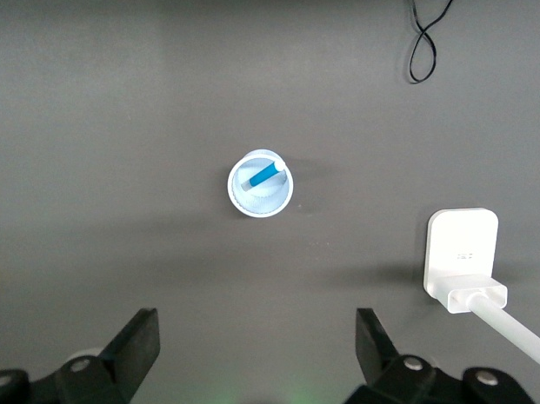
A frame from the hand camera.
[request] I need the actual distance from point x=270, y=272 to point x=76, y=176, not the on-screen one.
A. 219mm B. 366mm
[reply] B. 366mm
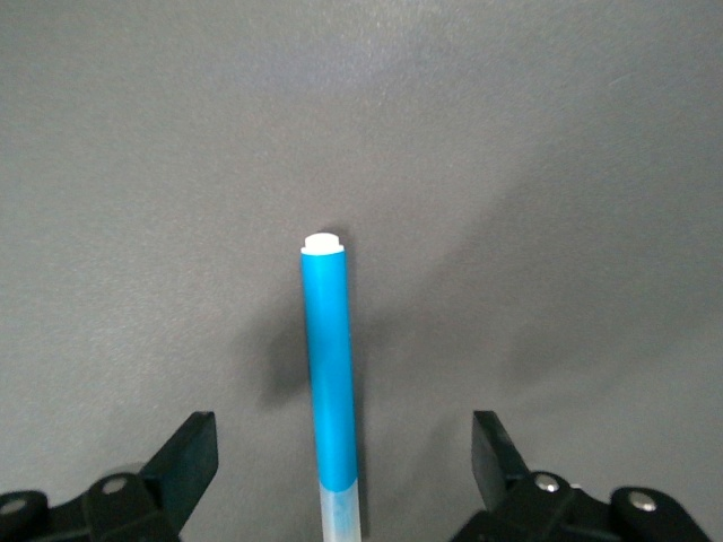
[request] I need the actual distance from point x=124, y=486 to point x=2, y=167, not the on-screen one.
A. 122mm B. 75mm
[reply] A. 122mm
